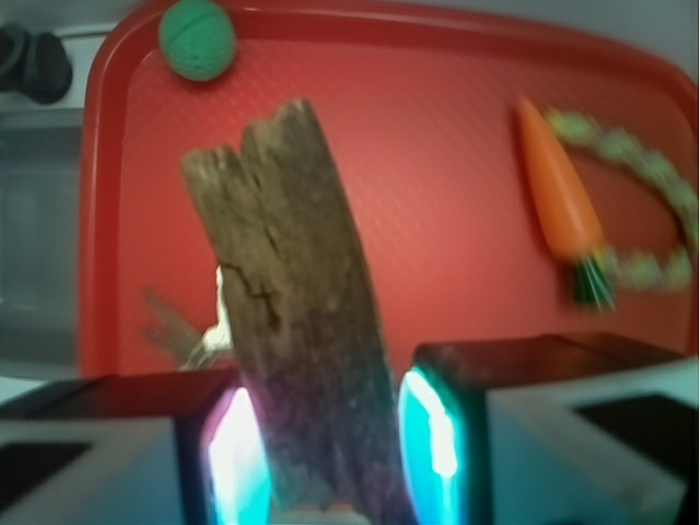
Taking depth into account, the spot at <551, 113> and the spot at <669, 94> are 9.0 centimeters apart.
In this image, the depth of the spot at <101, 319> is roughly 20.6 centimeters.
Relative to the camera, the spot at <518, 161> sits at a depth of 20.8 centimeters.
